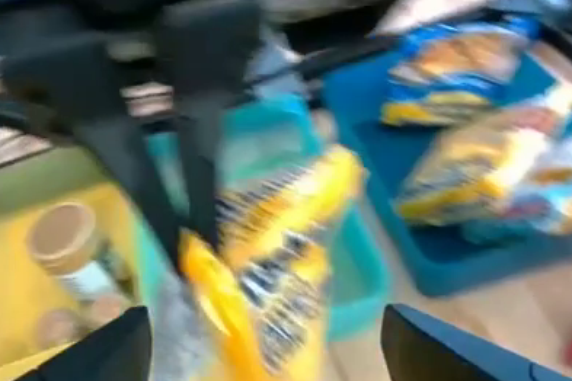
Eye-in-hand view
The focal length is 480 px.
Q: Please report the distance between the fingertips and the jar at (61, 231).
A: Estimated at 324mm.
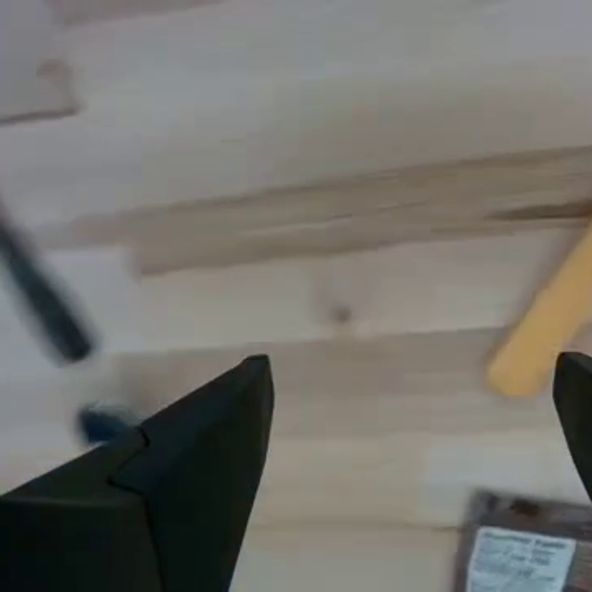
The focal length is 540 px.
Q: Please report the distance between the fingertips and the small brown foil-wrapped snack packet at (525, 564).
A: Estimated at 160mm.
